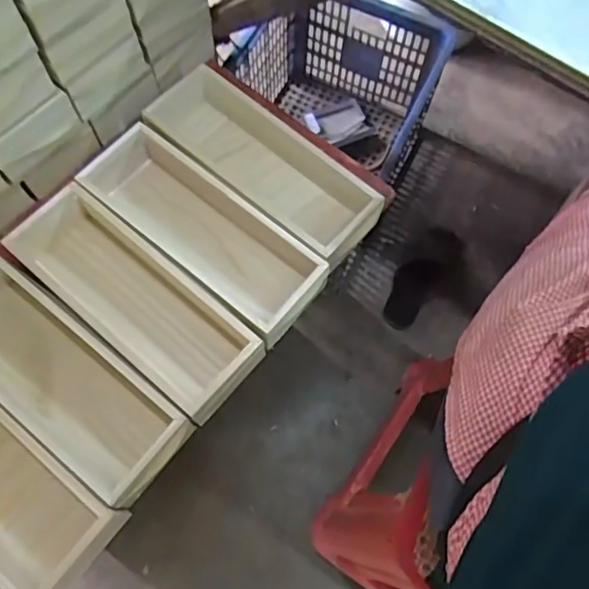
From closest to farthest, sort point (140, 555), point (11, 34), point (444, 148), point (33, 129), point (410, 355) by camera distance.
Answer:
point (11, 34) < point (33, 129) < point (140, 555) < point (410, 355) < point (444, 148)

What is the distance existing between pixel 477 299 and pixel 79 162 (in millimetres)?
756

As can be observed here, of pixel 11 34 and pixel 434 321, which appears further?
pixel 434 321

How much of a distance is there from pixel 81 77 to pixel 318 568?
2.762 feet

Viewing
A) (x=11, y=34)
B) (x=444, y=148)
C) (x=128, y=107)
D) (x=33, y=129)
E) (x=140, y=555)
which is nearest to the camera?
(x=11, y=34)

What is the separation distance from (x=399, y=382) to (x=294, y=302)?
20.98 inches

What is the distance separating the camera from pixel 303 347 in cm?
108.3

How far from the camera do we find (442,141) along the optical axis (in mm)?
1247

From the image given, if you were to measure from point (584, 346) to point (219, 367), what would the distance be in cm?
41.1

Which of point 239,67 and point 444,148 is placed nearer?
point 239,67

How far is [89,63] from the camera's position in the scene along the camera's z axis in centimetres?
59.8

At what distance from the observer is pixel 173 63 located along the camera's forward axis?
70.9cm

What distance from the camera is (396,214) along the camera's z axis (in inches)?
46.02

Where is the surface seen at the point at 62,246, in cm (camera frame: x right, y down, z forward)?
(-26.7, -5.6, 64.5)

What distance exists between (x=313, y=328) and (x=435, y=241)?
1.014 feet

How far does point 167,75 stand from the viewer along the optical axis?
2.338 ft

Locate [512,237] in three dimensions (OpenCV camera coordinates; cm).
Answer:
(44.4, -11.5, 114.0)

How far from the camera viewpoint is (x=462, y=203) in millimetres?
1191

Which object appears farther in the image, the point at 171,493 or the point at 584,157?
the point at 584,157

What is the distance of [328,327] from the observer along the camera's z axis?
1.096 m

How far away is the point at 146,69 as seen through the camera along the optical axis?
2.221 feet

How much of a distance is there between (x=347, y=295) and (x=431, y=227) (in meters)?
0.230

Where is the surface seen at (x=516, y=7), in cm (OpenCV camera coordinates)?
(18.8, -24.3, 47.4)
